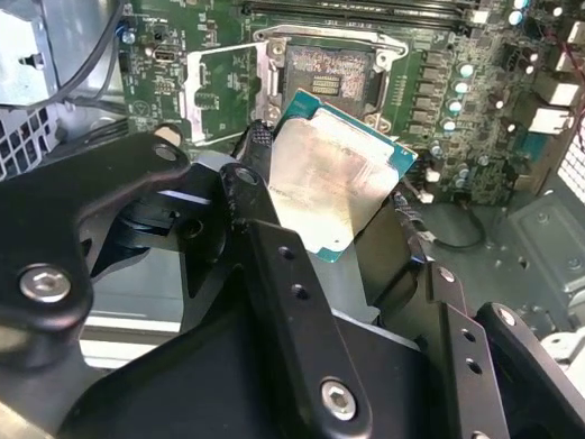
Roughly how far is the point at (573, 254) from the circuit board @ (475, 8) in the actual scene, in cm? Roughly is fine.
~16 cm.

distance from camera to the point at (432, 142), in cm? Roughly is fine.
~33 cm.

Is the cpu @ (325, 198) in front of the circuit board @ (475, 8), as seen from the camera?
Yes.

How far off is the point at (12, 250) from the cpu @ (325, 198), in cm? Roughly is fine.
~10 cm.

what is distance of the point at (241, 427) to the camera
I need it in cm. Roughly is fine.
~6 cm.

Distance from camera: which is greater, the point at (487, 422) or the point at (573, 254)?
The point at (573, 254).

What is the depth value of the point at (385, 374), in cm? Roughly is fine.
~8 cm.

